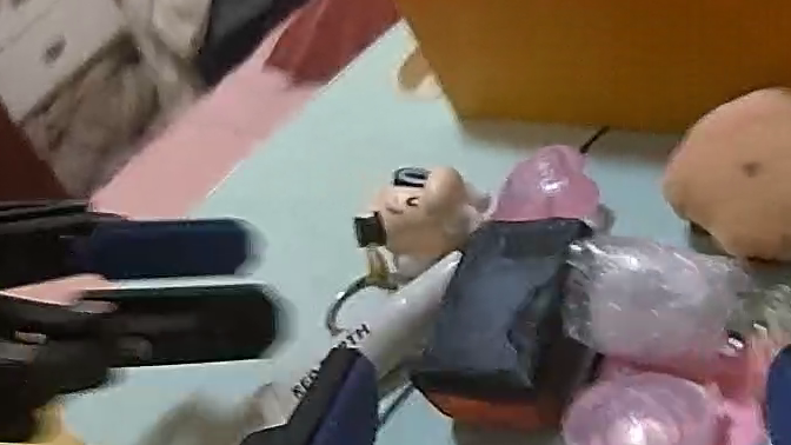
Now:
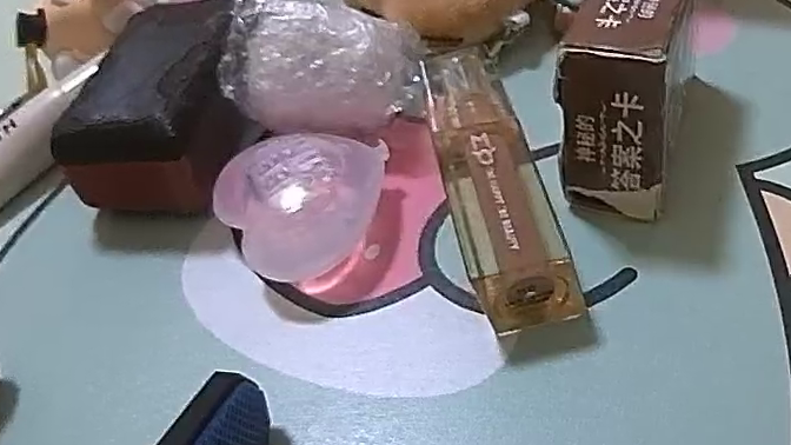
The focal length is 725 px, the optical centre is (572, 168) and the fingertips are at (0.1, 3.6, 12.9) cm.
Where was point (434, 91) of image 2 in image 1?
[760, 323]
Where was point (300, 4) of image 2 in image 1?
[635, 248]
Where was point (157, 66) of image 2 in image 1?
[506, 311]
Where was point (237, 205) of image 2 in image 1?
[585, 440]
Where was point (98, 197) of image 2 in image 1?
[455, 413]
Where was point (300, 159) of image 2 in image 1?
[644, 412]
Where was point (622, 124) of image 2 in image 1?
out of view
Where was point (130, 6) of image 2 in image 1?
[467, 212]
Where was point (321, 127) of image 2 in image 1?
[659, 366]
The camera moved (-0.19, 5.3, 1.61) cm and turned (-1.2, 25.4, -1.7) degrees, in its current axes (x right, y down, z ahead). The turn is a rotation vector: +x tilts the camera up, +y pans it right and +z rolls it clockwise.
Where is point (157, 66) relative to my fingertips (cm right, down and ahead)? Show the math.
Same point in image 1: (506, 311)
Lens distortion: noticeable, but triangulation still works here
Without the rotation = (506, 311) rotated by (1.2, -25.4, 1.7) degrees = (139, 309)
Shift in y = 309 - 66 = 243 px
Pixels from centre = 309 - 168 = 141 px
Depth = (focal length × move down - pixels from centre × move ahead) / shift = (725 × 5.3 - 141 × 1.61) / 243 = (3842.5 - 227.01) / 243 = 3615.49 / 243 = 14.9 cm
Right of the camera ≈ -9.8 cm
Down from the camera ≈ -2.4 cm
From the fingertips = (right, down, depth) - fingertips = (-9.8, -2.4, 14.9) - (0.1, 3.6, 12.9) = (-9.9, -6.0, 2.0) cm
Would the fingertips close on that exact spot? no
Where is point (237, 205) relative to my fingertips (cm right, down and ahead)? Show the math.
Same point in image 1: (585, 440)
Lens distortion: noticeable, but triangulation still works here
Without the rotation = (585, 440) rotated by (1.2, -25.4, 1.7) degrees = (236, 444)
Shift in y = 444 - 205 = 239 px
Pixels from centre = 444 - 168 = 276 px
Depth = (focal length × move down - pixels from centre × move ahead) / shift = (725 × 5.3 - 276 × 1.61) / 239 = (3842.5 - 444.36) / 239 = 3398.14 / 239 = 14.2 cm
Right of the camera ≈ -7.1 cm
Down from the camera ≈ 0.8 cm
From the fingertips = (right, down, depth) - fingertips = (-7.1, 0.8, 14.2) - (0.1, 3.6, 12.9) = (-7.2, -2.8, 1.3) cm
Would the fingertips close on that exact spot? no
